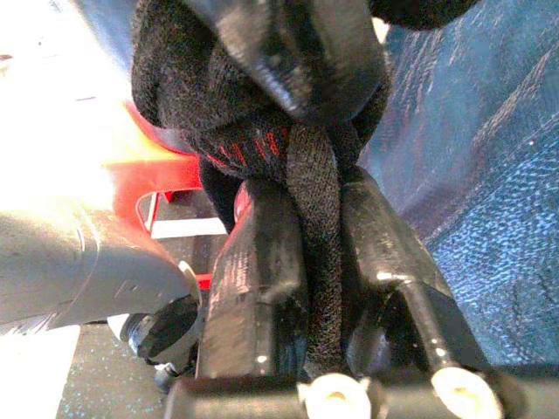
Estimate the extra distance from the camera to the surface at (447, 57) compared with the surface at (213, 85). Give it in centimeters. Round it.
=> roughly 21 centimeters
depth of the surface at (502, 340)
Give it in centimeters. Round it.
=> roughly 20 centimeters
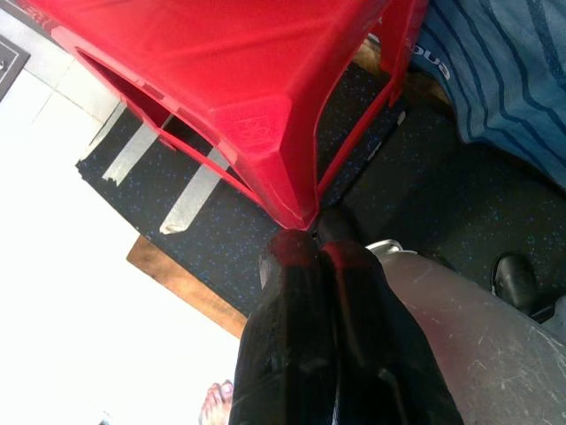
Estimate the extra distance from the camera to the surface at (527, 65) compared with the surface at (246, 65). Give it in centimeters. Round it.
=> roughly 17 centimeters
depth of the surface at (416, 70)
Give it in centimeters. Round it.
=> roughly 65 centimeters
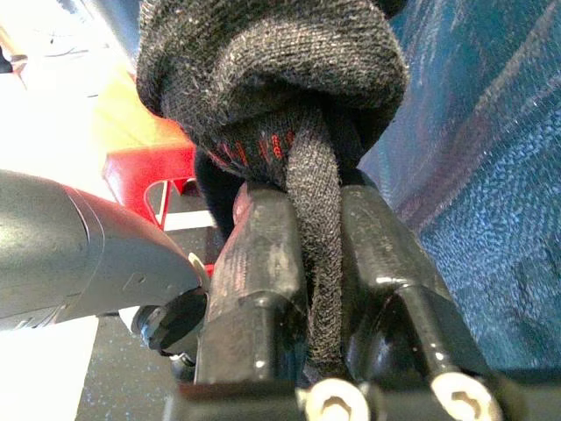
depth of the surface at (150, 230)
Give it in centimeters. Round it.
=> roughly 28 centimeters
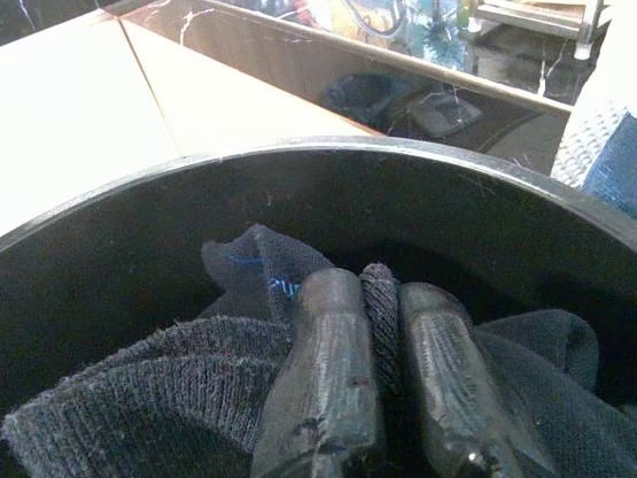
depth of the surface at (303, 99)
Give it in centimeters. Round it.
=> roughly 66 centimeters
